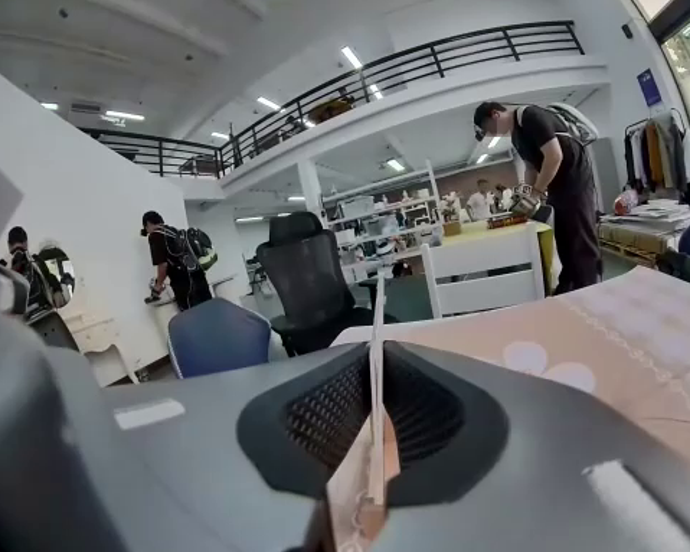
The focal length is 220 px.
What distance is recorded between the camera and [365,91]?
292.5cm

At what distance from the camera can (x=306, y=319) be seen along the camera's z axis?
1.323m

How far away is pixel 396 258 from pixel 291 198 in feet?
14.135

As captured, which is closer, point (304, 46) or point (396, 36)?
point (396, 36)

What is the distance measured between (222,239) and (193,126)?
3.509m

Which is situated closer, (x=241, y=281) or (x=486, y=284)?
(x=486, y=284)

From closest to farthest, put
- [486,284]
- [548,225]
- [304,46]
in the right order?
1. [486,284]
2. [548,225]
3. [304,46]

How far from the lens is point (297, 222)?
137.1 cm

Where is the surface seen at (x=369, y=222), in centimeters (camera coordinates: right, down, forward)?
(40.1, -89.3, 355.2)

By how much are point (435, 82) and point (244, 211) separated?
6.607 m

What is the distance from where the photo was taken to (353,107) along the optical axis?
341.7 cm

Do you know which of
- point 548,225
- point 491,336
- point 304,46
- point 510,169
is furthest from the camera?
point 510,169

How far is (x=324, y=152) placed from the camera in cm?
338.7

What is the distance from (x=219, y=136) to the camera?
21.753 ft

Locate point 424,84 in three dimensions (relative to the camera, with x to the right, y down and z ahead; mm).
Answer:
(1063, -2746, 2241)

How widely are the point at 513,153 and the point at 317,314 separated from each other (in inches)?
300.52

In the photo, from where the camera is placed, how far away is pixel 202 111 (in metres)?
4.600

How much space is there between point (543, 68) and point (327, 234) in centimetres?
383.4

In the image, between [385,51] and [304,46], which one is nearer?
[304,46]

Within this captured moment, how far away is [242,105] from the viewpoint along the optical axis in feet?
18.203

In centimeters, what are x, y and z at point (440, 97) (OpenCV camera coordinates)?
(131.1, -256.6, 227.9)

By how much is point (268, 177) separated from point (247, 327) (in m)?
4.119

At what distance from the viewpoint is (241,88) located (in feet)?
13.128
